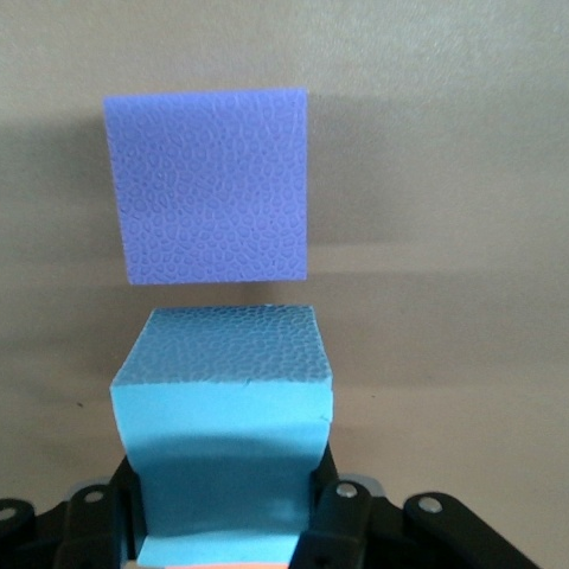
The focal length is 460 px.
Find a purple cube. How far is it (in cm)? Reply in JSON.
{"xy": [211, 185], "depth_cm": 14.7}
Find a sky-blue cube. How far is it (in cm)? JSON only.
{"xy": [224, 427], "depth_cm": 12.8}
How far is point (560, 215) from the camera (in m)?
0.208
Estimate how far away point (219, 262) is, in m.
0.157
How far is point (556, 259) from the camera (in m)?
0.216
